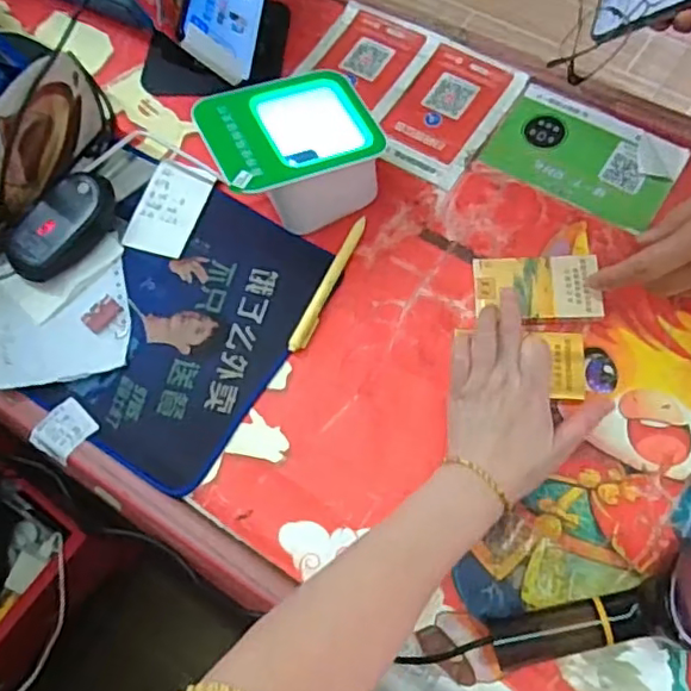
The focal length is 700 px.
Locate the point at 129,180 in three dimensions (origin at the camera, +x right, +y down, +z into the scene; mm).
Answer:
(-208, -159, 673)

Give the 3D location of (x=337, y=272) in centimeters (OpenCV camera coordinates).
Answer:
(-0.7, -6.3, 60.2)

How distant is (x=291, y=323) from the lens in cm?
59.6

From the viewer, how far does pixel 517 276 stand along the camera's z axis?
57.7 cm

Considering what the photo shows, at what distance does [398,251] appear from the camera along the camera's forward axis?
616 mm

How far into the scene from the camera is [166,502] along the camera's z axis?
21.79 inches

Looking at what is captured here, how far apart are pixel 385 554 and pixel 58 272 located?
0.40 meters

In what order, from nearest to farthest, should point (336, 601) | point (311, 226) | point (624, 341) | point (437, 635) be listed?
point (336, 601) → point (437, 635) → point (624, 341) → point (311, 226)

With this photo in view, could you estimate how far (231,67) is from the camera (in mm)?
592

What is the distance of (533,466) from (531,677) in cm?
15.1

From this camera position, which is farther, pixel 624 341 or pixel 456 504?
pixel 624 341

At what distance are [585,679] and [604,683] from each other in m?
0.01

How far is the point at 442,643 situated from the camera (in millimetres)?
497

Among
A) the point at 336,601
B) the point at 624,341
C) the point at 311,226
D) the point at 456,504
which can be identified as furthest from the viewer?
the point at 311,226

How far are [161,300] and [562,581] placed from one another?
400mm

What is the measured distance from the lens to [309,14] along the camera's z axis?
730mm

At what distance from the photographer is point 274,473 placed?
559mm

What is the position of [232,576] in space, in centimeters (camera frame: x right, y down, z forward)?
(-8.5, 17.4, 52.8)

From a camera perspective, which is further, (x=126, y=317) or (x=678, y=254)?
(x=126, y=317)

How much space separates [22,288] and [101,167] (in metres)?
0.14

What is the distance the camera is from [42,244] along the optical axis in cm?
61.9

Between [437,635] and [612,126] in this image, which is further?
[612,126]

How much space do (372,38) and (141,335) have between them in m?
0.38
